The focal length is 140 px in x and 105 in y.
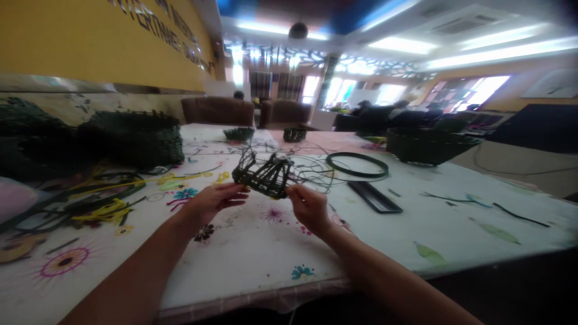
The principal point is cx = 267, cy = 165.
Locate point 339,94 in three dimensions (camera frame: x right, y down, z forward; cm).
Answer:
(270.5, -354.1, 526.1)

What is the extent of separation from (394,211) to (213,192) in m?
0.49

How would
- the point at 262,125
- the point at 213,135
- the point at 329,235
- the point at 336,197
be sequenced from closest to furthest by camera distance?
the point at 329,235
the point at 336,197
the point at 213,135
the point at 262,125

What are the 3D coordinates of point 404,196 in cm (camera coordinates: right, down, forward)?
(46.6, 13.8, 47.7)

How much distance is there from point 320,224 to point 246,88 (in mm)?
4541

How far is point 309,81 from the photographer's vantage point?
481.5 cm

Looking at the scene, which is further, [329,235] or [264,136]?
[264,136]

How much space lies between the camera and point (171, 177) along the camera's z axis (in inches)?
19.23

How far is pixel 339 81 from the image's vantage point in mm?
4949

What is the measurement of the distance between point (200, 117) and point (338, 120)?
3.15 meters

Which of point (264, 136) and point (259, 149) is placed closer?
point (259, 149)

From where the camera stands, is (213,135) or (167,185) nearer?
(167,185)

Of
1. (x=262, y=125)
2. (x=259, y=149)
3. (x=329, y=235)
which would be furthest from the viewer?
(x=262, y=125)

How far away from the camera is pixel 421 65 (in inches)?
172.39

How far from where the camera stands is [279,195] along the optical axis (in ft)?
0.90

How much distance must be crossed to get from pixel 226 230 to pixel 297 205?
0.19 meters

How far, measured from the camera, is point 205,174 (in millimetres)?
520

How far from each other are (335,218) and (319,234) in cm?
13.7

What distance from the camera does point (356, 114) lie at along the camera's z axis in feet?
10.74

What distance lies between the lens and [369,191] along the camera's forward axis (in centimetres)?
48.7

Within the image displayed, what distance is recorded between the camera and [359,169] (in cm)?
61.8

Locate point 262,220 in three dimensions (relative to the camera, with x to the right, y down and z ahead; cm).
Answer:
(-1.1, 17.7, 34.3)

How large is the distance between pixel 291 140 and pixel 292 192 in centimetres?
75.4
